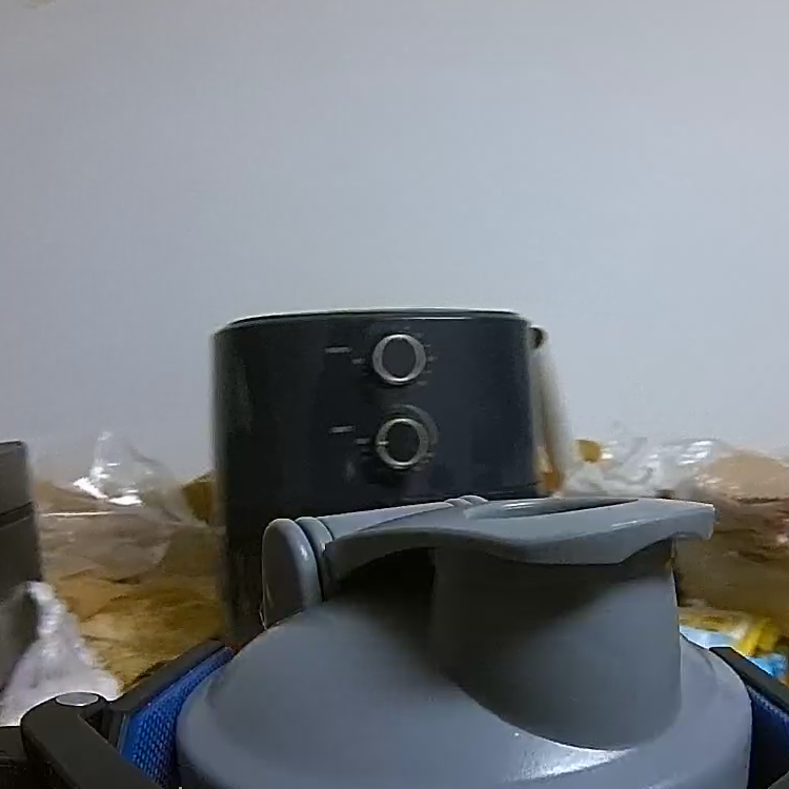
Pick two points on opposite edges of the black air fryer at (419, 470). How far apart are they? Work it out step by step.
Physical span ≈ 23.9 cm
Opposite edges: (218, 481), (534, 465)
Apparent span = sqrt((534 - 218)^2 + (481 - 465)^2) = 316 px
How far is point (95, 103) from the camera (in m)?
0.847
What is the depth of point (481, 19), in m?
0.975
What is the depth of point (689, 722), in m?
0.092
